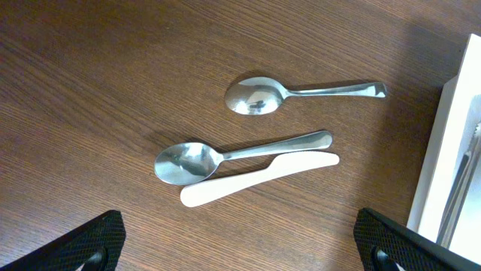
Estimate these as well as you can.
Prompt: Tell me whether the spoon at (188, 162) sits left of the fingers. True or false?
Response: True.

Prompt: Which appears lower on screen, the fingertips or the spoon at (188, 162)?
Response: The fingertips.

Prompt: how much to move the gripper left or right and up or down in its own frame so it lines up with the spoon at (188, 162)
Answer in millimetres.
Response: Left: 52 mm / down: 57 mm.

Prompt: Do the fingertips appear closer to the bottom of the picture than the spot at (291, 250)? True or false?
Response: False.

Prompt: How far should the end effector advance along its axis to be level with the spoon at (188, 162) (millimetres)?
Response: 134 mm.

